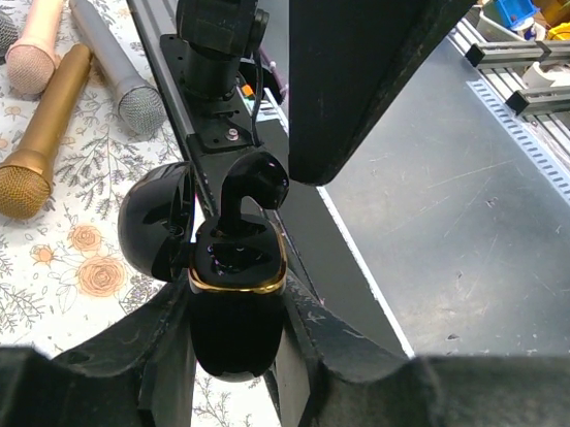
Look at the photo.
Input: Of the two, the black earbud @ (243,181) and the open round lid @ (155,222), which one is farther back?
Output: The black earbud is the farther one.
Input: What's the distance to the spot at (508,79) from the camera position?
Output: I'd say 0.762 m.
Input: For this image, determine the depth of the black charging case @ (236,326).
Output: 0.094 m, roughly.
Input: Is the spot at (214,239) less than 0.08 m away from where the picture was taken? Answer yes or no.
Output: No.
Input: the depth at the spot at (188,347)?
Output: The spot at (188,347) sits about 0.102 m away.
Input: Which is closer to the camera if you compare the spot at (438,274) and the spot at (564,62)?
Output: Looks like the spot at (438,274).
